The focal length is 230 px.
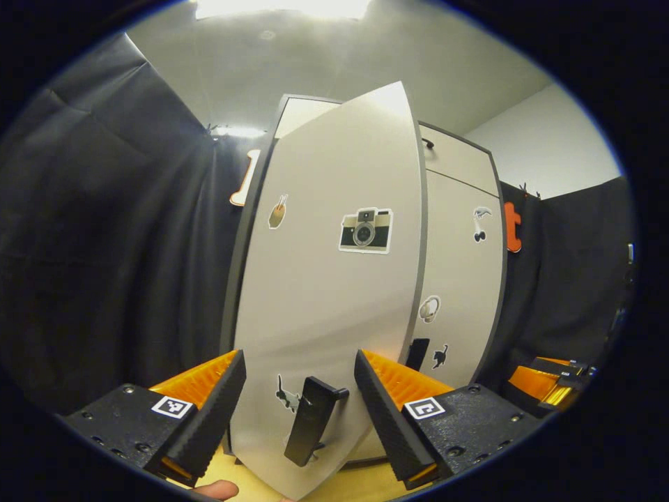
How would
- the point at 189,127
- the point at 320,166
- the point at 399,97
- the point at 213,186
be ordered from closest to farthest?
the point at 399,97, the point at 320,166, the point at 189,127, the point at 213,186

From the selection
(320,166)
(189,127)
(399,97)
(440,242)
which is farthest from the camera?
(189,127)

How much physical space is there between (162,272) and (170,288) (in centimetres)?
8.9

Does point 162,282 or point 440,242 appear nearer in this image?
point 440,242

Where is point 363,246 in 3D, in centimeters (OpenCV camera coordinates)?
(2.1, -0.4, 16.1)

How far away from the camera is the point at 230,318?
0.266 m

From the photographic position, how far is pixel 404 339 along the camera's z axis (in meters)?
0.121

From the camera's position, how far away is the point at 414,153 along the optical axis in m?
0.143

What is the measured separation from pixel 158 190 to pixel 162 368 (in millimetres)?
763

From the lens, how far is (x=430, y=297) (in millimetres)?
339

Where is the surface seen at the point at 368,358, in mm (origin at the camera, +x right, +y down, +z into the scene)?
(23, 75, 123)

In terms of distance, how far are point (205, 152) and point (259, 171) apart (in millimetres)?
666

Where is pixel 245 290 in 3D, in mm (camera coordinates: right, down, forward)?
(-114, 58, 268)

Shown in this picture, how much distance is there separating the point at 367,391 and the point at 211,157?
3.413 feet

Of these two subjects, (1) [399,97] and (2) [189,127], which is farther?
(2) [189,127]

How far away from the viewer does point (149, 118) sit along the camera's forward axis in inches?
13.76

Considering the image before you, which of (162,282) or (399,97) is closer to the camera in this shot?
(399,97)

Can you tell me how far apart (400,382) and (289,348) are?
126mm

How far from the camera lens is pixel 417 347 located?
28.6cm

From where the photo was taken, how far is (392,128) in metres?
0.162

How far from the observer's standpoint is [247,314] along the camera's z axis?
0.827 feet

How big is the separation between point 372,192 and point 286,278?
0.124 m

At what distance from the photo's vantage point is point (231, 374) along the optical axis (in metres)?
0.094
